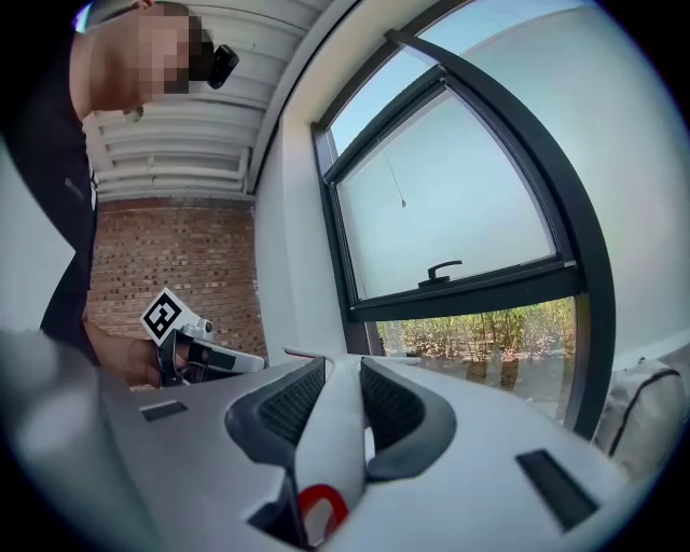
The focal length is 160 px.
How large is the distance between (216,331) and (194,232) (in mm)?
1053

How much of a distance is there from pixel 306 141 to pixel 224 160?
1229 mm

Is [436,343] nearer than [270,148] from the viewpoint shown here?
Yes

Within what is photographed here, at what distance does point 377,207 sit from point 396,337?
0.64 meters

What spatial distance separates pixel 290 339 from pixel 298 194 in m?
0.80

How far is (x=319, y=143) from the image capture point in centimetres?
102.7

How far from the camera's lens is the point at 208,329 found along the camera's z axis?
0.662 feet

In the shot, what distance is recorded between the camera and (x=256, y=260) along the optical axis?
64.20 inches

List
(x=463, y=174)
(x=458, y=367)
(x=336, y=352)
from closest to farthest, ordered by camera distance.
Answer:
1. (x=463, y=174)
2. (x=458, y=367)
3. (x=336, y=352)

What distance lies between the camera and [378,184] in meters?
0.74

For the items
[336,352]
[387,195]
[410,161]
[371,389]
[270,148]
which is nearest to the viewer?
[371,389]

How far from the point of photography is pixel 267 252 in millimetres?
1098

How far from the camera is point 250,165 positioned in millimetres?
1370

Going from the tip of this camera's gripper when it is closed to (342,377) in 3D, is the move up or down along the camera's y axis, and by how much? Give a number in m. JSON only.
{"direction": "down", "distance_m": 0.019}

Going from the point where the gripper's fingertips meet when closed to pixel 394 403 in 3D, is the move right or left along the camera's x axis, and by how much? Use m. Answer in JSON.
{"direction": "right", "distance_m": 0.032}

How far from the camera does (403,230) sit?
2.140 feet

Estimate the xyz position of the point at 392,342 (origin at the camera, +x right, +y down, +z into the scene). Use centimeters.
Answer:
(23.9, 32.2, 75.3)

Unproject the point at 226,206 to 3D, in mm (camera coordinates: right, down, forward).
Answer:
(-1361, -819, 1563)

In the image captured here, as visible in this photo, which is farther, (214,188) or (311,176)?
(214,188)

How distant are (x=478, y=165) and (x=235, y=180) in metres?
2.06

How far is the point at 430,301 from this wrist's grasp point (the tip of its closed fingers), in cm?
50.3

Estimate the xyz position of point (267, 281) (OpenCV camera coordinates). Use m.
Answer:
(-0.556, 0.036, 1.121)

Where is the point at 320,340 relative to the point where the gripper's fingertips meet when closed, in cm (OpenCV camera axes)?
(-10.6, 25.0, 64.0)

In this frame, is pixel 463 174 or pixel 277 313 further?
pixel 277 313

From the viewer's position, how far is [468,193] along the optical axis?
0.43 metres

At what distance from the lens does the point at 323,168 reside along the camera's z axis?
974 mm

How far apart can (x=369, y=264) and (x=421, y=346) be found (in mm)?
457
